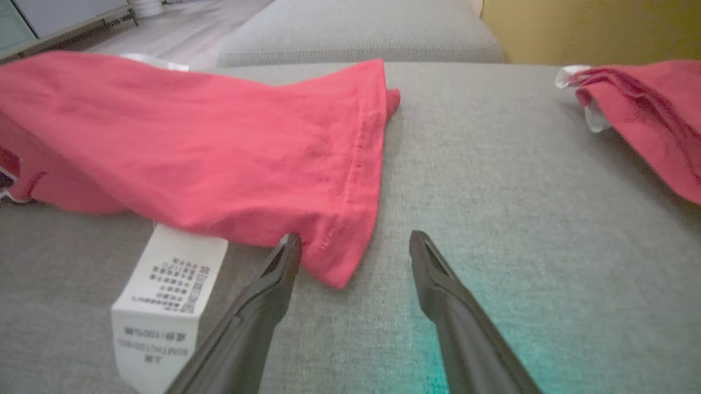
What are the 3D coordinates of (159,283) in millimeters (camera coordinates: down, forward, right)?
(22, 89, -65)

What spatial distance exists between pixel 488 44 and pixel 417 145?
454 millimetres

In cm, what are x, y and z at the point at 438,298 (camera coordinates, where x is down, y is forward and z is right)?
(2.3, 7.8, 2.5)

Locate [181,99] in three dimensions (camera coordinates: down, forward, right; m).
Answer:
(-0.072, 0.159, -0.102)

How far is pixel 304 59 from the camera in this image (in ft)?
1.55

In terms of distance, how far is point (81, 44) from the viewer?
6.522ft

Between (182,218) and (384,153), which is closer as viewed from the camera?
(182,218)

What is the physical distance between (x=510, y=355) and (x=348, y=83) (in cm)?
17.1

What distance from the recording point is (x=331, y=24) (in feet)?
1.62

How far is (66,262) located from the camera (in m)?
0.12

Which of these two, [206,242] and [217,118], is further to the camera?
[217,118]

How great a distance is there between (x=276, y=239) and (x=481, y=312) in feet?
0.25

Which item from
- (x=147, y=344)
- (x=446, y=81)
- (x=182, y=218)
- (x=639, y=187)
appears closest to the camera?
(x=147, y=344)

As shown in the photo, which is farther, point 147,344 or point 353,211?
point 353,211

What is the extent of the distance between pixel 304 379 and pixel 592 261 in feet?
0.41

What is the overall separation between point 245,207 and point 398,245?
0.07m

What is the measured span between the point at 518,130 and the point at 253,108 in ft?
0.55

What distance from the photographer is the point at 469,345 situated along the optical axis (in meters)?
0.06

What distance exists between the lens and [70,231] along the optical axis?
0.423ft

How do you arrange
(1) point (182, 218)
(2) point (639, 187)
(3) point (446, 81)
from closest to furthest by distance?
(1) point (182, 218) → (2) point (639, 187) → (3) point (446, 81)

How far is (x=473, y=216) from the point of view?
0.13 meters

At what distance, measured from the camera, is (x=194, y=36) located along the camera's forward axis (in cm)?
189.5

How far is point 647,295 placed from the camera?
0.335 feet
